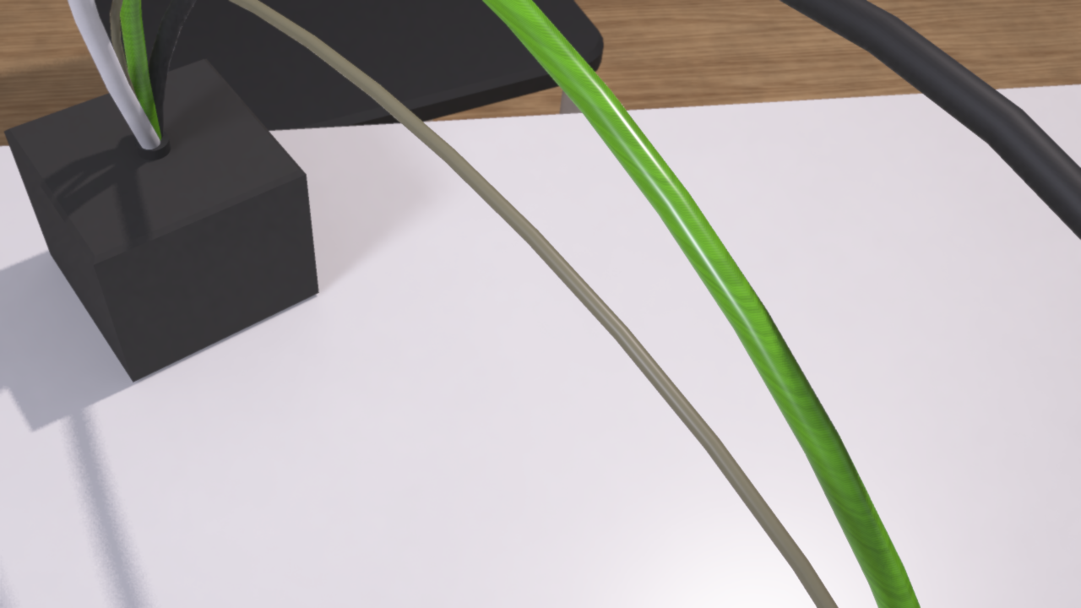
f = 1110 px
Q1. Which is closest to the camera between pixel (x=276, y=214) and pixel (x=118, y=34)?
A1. pixel (x=118, y=34)

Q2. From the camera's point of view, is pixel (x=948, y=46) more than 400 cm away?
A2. no

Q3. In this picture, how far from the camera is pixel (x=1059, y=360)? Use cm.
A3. 52.5

